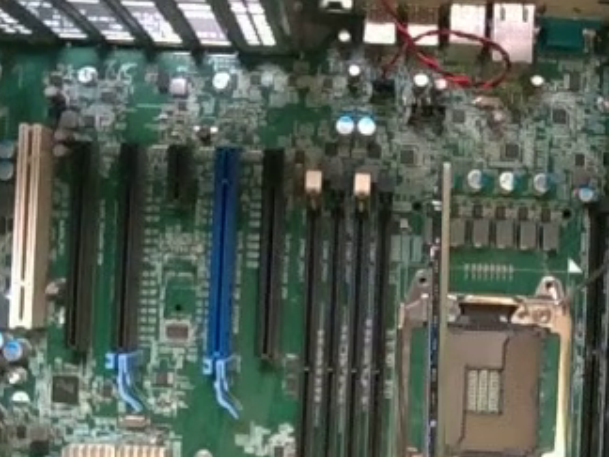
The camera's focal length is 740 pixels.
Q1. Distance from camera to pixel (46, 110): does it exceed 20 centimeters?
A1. yes

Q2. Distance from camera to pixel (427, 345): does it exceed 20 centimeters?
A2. yes

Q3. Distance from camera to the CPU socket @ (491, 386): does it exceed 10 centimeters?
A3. yes

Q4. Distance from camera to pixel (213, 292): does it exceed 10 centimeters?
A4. yes

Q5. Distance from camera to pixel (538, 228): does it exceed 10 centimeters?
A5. yes

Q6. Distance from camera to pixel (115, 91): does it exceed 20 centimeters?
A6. yes

